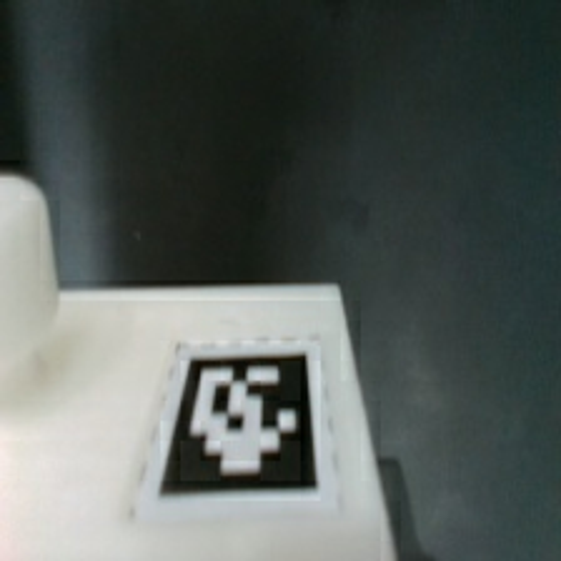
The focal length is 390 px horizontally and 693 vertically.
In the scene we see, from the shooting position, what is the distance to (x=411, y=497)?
152 mm

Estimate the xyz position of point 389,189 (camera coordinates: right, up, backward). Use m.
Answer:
(0.035, 0.016, -0.130)

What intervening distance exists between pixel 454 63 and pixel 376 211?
1.34 inches

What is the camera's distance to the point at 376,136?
12.7cm

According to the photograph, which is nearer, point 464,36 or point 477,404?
point 464,36

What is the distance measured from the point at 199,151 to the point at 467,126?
0.282ft

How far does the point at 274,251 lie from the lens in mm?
135

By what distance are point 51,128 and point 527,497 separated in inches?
7.30

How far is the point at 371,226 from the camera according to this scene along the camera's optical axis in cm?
13.3

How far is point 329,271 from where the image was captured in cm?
13.6

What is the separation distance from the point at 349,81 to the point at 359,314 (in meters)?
0.045

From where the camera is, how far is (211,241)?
0.135m

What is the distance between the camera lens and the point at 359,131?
12.7 centimetres

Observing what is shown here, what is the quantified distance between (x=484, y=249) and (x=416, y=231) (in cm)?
2.3

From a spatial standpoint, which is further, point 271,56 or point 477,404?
point 477,404

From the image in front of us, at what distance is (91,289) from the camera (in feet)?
0.458

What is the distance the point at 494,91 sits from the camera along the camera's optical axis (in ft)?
0.406

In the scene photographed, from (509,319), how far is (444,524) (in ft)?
0.168

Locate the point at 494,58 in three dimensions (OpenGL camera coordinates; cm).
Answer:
(6.4, 3.7, -12.2)

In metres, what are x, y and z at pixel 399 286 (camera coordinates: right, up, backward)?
(0.040, -0.002, -0.137)
